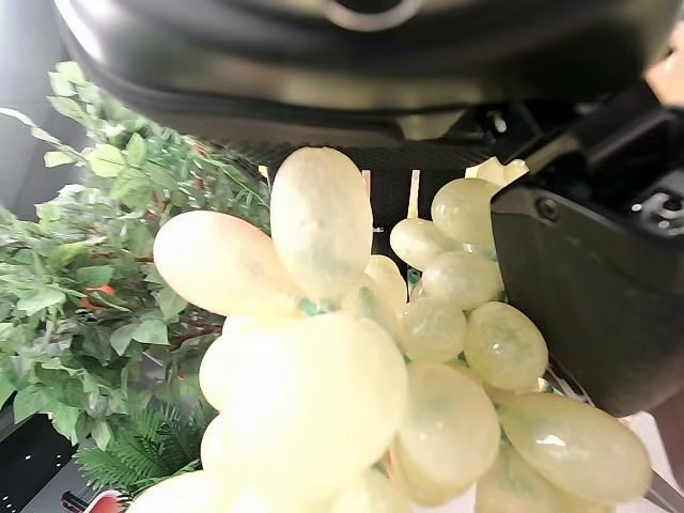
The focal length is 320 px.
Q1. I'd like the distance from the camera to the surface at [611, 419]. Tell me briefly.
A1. The camera is separated from the surface at [611, 419] by 7.3 centimetres.

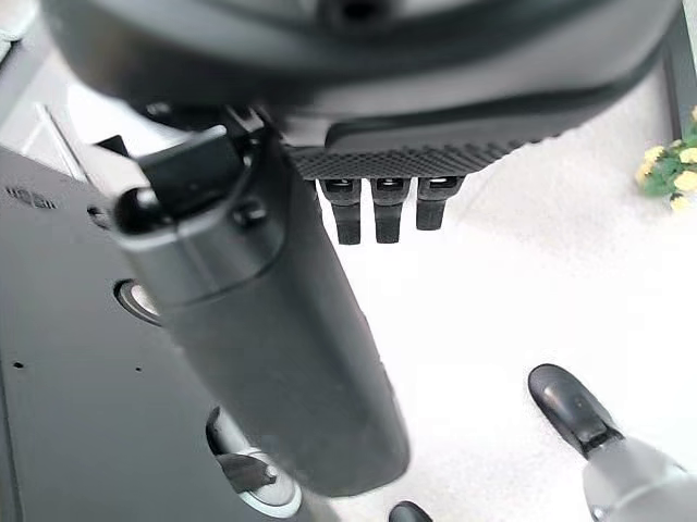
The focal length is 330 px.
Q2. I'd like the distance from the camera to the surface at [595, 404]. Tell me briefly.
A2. The camera is separated from the surface at [595, 404] by 40.8 centimetres.

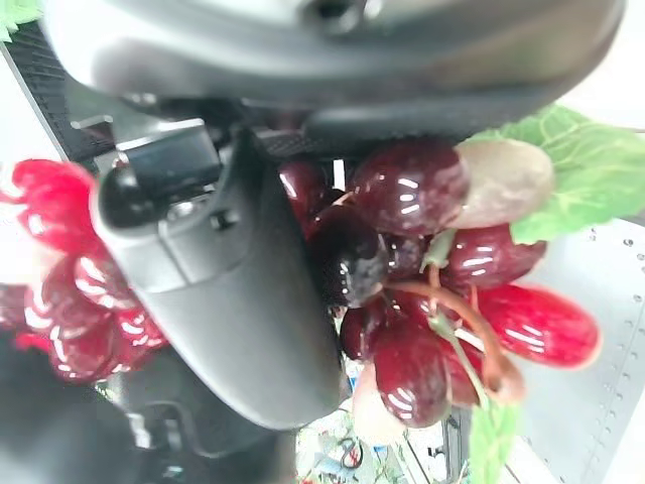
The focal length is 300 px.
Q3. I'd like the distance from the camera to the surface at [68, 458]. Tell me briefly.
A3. The camera is separated from the surface at [68, 458] by 10.8 centimetres.

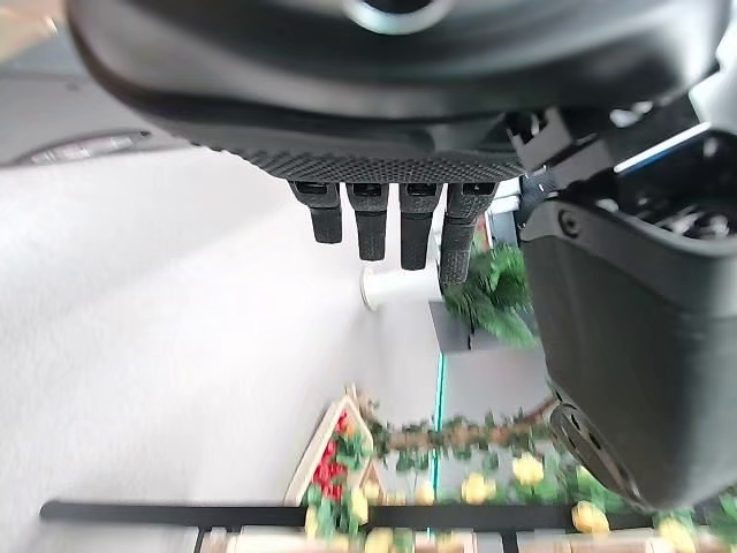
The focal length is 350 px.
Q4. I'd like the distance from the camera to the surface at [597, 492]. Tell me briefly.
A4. The camera is separated from the surface at [597, 492] by 34.7 centimetres.

